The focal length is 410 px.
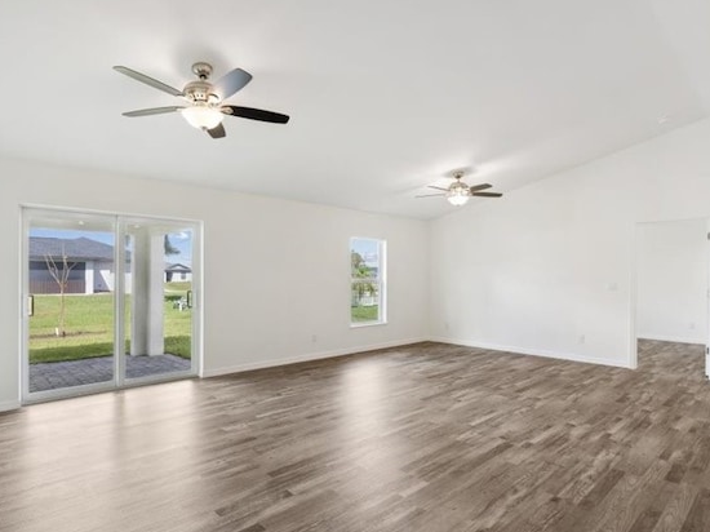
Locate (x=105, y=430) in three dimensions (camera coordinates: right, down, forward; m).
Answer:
(-2.28, 1.51, 3.79)

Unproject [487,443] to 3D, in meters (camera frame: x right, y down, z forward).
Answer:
(1.12, 1.50, 3.38)

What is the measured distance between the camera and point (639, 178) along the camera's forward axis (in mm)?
6217

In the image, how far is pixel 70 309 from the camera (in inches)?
198

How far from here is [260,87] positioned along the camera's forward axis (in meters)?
3.67

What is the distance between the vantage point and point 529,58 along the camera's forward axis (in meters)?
3.78

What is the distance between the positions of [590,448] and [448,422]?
1.20 m

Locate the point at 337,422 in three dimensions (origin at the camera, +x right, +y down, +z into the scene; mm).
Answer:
(-166, 1518, 3930)

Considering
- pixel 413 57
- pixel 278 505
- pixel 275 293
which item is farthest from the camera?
pixel 275 293

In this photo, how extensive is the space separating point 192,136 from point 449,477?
4050mm

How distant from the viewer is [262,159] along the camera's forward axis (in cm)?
522

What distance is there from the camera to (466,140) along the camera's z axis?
17.4 feet

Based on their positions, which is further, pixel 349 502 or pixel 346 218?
pixel 346 218

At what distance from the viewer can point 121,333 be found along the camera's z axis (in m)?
5.29

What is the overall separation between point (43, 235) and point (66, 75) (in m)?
2.40

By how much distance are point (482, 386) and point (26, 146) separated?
5.73 meters

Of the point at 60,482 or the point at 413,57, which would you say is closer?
the point at 60,482

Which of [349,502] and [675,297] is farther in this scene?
[675,297]

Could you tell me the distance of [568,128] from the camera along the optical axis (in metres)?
5.38

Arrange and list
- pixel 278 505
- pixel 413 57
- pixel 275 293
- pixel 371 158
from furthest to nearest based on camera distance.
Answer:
pixel 275 293 → pixel 371 158 → pixel 413 57 → pixel 278 505

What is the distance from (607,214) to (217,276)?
6107mm

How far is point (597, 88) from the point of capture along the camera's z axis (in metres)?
4.45

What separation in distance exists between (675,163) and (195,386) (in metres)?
7.37
